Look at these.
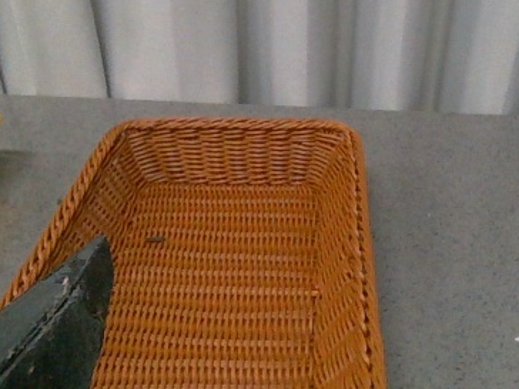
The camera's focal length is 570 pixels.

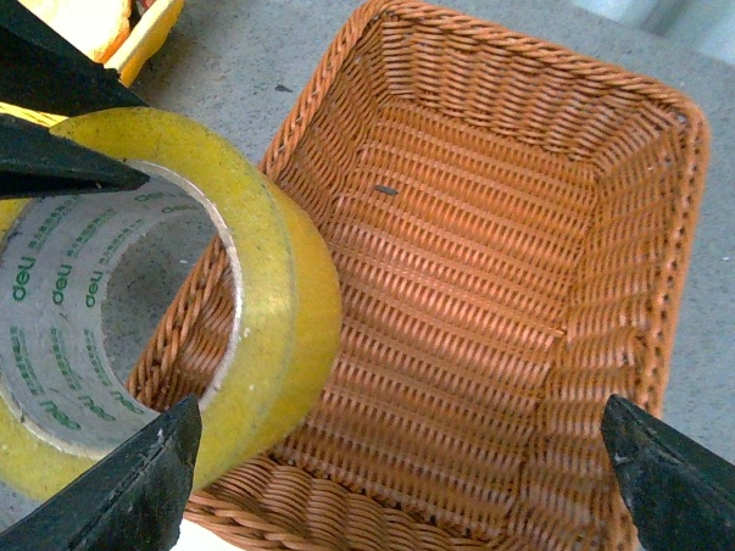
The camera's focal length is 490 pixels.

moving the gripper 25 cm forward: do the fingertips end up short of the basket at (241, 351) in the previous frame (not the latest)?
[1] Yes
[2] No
[2]
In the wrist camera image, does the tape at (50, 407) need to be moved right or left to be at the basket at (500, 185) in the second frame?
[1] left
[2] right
[2]
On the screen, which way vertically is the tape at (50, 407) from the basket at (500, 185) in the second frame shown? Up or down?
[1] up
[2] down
[2]
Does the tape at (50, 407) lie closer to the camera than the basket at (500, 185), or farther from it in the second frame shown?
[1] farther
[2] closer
[2]
